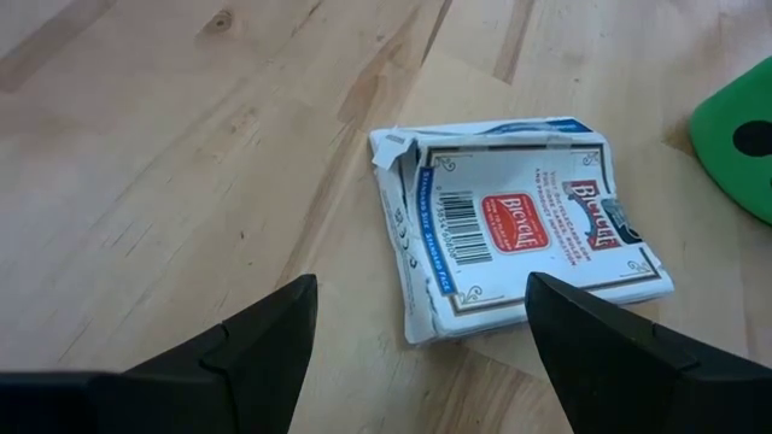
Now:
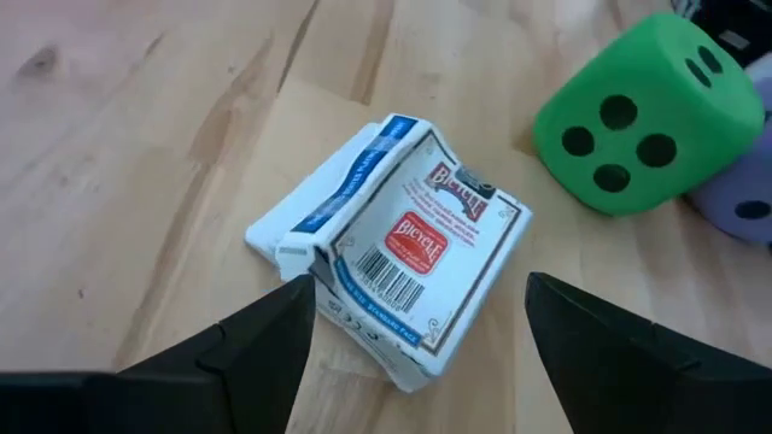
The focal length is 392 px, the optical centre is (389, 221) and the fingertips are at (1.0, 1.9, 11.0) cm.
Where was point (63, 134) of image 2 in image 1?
[234, 87]
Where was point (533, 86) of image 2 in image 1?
[691, 75]
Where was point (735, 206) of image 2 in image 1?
out of view
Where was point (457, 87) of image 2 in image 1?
[604, 71]
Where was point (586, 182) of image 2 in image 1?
[758, 188]
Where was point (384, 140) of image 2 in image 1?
[544, 125]
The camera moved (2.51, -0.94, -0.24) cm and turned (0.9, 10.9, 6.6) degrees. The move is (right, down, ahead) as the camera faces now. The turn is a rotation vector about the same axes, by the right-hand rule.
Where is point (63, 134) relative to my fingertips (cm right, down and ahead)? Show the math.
Same point in image 1: (234, 87)
Lens distortion: small
Without the rotation = (234, 87) rotated by (-0.9, -10.9, -6.6) degrees = (125, 105)
Disparity in x = 125 - 63 = 62 px
Pixels from centre = 125 - 389 = -264 px
Depth = (focal length * move right - pixels from centre * move ahead) / disparity = (392 * 2.51 - (-264) * (-0.24)) / 62 = (983.92 - 63.36) / 62 = 920.56 / 62 = 14.8 cm
Right of the camera ~ -12.5 cm
Down from the camera ~ -3.3 cm
Offset = (right, down, depth) - fingertips = (-12.5, -3.3, 14.8) - (1.0, 1.9, 11.0) = (-13.5, -5.2, 3.8) cm
Is that point where the fingertips would close? no
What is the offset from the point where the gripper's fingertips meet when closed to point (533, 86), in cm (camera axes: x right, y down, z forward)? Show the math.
Same point in image 1: (691, 75)
Lens distortion: small
Without the rotation = (691, 75) rotated by (-0.9, -10.9, -6.6) degrees = (570, 72)
Disparity in x = 570 - 533 = 37 px
Pixels from centre = 570 - 389 = 181 px
Depth = (focal length * move right - pixels from centre * move ahead) / disparity = (392 * 2.51 - 181 * (-0.24)) / 37 = (983.92 - (-43.44)) / 37 = 1027.36 / 37 = 27.8 cm
Right of the camera = (x - centre x) * depth / focal length = (533 - 389) * 27.8 / 392 = 10.2 cm
Down from the camera = (y - centre y) * depth / focal length = (86 - 221) * 27.8 / 392 = -9.6 cm
Offset = (right, down, depth) - fingertips = (10.2, -9.6, 27.8) - (1.0, 1.9, 11.0) = (9.2, -11.5, 16.8) cm
Is that point where the fingertips would close? no
